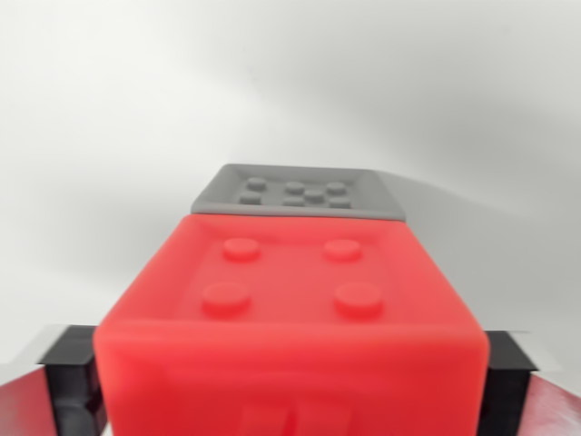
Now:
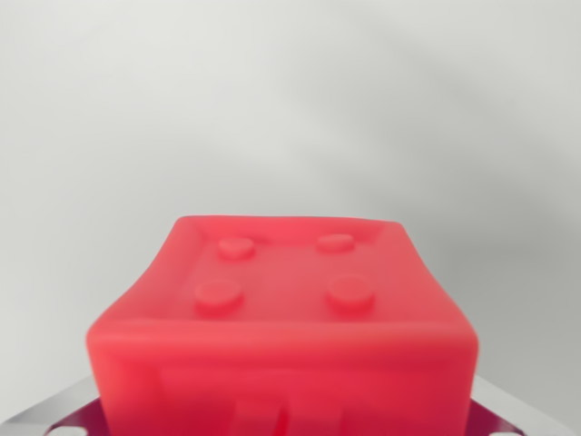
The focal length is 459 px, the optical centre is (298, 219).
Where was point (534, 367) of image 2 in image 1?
out of view
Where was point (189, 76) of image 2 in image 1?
out of view
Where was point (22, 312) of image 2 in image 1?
out of view
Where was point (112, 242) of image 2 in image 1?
out of view
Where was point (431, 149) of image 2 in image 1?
out of view
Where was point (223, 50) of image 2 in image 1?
out of view
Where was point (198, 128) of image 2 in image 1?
out of view
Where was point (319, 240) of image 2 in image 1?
moved
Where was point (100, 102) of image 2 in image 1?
out of view
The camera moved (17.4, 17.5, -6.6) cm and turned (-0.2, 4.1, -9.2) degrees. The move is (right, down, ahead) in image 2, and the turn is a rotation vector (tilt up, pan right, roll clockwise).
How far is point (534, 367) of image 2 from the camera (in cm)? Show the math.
In image 1: out of view, so can't triangulate
Depth by eye: about 31.5 cm
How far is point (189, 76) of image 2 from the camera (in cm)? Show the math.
In image 1: out of view, so can't triangulate
Depth by eye: about 26.2 cm
